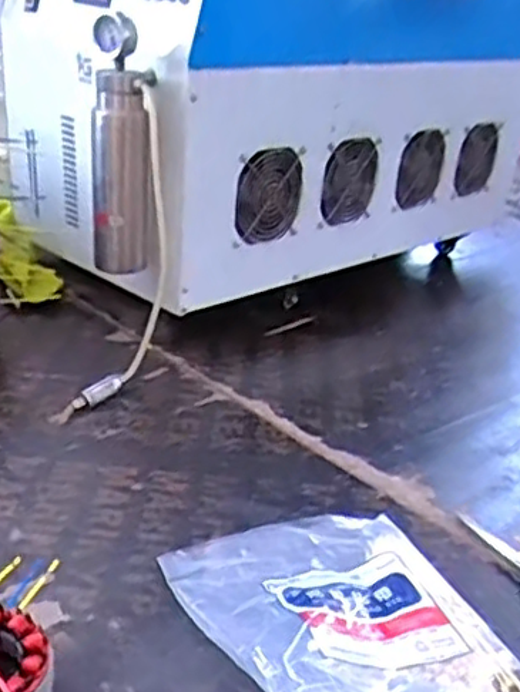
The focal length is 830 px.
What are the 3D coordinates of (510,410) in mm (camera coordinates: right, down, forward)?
(300, 78, 991)

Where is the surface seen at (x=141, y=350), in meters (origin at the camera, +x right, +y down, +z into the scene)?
(-0.134, 0.007, 0.944)

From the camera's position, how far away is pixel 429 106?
118.1 cm

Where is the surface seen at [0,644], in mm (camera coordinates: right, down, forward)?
(-157, 181, 487)

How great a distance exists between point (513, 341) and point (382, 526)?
546 mm

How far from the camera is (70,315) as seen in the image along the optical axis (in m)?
1.076

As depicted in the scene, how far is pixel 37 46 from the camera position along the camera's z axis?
106.3 cm

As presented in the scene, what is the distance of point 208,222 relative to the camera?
98.7 centimetres

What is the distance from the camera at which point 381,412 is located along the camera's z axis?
922 mm

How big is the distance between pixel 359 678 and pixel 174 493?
283 mm

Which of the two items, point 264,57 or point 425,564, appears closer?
point 425,564

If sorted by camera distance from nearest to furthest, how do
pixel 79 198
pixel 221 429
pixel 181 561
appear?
pixel 181 561, pixel 221 429, pixel 79 198

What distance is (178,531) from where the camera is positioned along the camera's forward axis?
68.7cm

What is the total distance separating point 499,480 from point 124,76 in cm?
56.5

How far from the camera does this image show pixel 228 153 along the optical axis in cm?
96.4

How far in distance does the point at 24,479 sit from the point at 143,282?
1.116 ft

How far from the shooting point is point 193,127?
91.8cm

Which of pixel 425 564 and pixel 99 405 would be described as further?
pixel 99 405

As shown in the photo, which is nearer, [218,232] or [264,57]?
[218,232]

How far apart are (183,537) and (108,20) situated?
1.759 ft

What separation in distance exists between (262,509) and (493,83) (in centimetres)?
81.2

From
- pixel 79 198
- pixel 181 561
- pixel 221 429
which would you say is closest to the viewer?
pixel 181 561

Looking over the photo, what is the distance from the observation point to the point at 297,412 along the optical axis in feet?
2.907
